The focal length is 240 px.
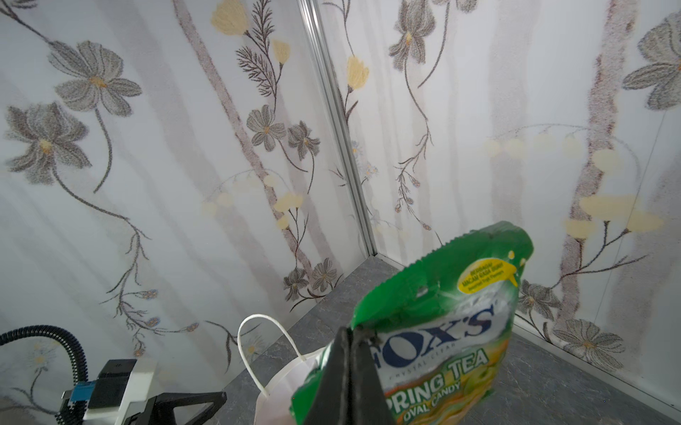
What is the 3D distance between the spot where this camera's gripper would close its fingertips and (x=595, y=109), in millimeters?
456

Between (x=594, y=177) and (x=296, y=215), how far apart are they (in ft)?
2.10

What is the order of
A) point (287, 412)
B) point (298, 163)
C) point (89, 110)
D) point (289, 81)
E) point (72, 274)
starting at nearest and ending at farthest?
point (287, 412), point (89, 110), point (72, 274), point (289, 81), point (298, 163)

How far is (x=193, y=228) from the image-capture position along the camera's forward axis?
21.46 inches

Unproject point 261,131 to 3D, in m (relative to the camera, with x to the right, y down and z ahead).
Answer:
(-0.219, -0.170, 0.601)

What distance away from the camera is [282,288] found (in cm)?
73.5

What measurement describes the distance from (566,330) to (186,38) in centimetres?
95.4

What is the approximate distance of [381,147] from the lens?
656 millimetres

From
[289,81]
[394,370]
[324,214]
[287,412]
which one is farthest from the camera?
[324,214]

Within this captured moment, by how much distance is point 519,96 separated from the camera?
0.39m

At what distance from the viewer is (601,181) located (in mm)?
366

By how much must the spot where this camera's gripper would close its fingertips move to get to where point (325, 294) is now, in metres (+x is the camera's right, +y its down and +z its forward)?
(-0.085, 0.248, 0.753)

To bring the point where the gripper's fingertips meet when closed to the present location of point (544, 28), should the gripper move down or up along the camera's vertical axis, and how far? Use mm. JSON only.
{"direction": "up", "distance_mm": 280}

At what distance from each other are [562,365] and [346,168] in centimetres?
66.7

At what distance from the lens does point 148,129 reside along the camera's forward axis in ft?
1.52

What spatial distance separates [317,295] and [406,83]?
0.67 m

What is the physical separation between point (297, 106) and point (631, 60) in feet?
1.97

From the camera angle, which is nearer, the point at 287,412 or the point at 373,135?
the point at 287,412

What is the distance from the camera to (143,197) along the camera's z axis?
47.7 centimetres

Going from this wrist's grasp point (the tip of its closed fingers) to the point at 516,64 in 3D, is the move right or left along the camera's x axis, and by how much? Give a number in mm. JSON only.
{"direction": "right", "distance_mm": 261}

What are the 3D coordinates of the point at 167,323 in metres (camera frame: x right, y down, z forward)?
(-0.417, 0.257, 0.550)

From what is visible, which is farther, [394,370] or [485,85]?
[485,85]

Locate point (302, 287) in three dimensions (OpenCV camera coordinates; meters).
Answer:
(-0.153, 0.254, 0.783)

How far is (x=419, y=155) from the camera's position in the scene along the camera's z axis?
0.58 metres

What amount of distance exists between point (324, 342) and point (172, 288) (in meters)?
0.39

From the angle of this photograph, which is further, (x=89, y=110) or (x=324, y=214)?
(x=324, y=214)

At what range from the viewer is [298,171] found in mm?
687
